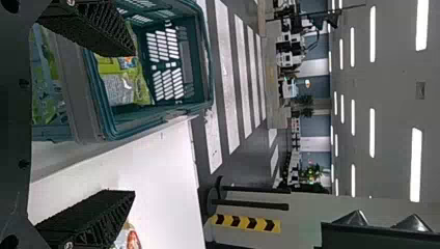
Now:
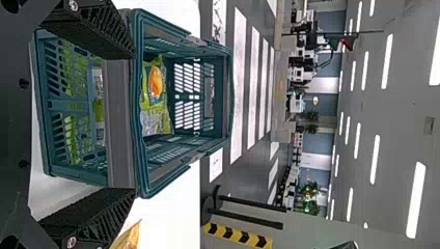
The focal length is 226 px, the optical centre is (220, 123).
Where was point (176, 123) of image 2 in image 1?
[157, 95]
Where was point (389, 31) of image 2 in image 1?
[371, 4]
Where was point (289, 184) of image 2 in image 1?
[291, 169]
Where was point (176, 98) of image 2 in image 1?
[153, 69]
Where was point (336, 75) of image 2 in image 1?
[325, 56]
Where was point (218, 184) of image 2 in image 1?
[220, 175]
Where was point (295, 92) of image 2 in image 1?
[286, 78]
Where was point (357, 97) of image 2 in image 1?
[348, 73]
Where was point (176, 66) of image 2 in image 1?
[149, 35]
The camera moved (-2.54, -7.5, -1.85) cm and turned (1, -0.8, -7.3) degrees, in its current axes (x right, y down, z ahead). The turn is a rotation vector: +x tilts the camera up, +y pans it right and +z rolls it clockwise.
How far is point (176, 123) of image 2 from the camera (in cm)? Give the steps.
In image 1: (157, 95)
Lens distortion: small
Without the rotation = (157, 95) rotated by (-1, 0.8, 7.3) degrees = (164, 92)
Parallax in y = 92 - 123 = -31 px
Pixels from centre = 92 - 123 = -31 px
Depth = (focal length * move down - pixels from centre * move ahead) / parallax = (226 * (-7.5) - (-31) * (-1.85)) / (-31) = (-1695 - 57.35) / (-31) = -1752.35 / (-31) = 56.5 cm
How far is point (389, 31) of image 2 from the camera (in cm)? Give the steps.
In image 1: (371, 4)
Lens distortion: small
Without the rotation = (371, 4) rotated by (-1, 0.8, 7.3) degrees = (388, 28)
Parallax in y = 28 - 31 = -3 px, too small to triangulate
Estimated depth ~ 535.9 cm
